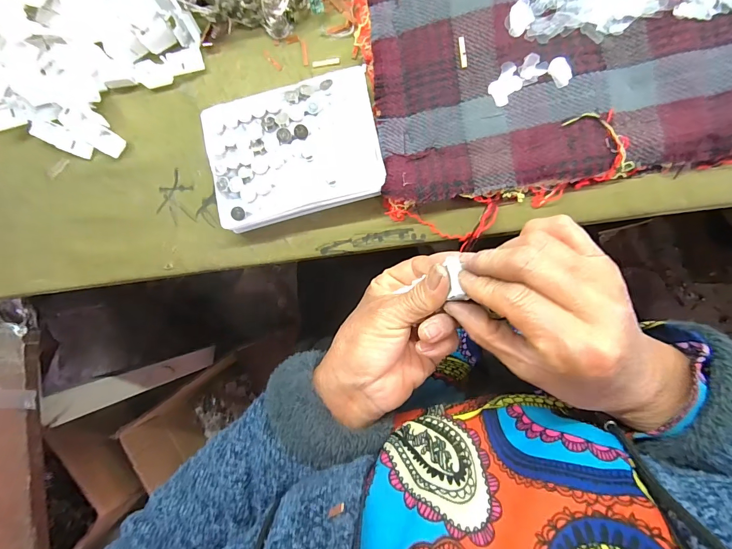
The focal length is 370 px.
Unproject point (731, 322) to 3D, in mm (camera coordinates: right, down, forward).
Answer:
(890, 115, 867)

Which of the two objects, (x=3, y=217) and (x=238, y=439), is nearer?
(x=238, y=439)

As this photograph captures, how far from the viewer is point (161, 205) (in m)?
0.32

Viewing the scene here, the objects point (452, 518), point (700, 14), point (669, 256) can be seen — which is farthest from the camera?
point (669, 256)

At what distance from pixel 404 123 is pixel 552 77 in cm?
10.6

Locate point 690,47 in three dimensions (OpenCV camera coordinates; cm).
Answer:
(21.0, -14.7, 22.5)

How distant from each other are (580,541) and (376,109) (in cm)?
28.3

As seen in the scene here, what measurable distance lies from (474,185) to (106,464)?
107.5 cm

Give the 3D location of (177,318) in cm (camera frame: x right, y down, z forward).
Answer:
(-51.6, 11.8, 104.2)

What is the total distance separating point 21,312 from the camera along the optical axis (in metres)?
0.40

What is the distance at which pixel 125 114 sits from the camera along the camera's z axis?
322mm

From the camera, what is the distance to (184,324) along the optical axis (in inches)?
42.09

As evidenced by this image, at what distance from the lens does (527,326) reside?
178 millimetres

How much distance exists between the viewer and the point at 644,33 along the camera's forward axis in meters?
0.23

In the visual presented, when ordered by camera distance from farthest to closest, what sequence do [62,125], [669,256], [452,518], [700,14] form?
[669,256]
[62,125]
[700,14]
[452,518]

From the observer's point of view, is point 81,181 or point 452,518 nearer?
point 452,518

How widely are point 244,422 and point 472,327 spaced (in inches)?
6.76

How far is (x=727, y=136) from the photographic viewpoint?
0.23m

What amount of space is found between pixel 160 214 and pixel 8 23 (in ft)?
0.61

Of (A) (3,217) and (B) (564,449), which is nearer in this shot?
(B) (564,449)

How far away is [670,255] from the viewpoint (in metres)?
0.92

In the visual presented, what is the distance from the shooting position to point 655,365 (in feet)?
0.67

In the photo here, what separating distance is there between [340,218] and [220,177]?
9.4cm
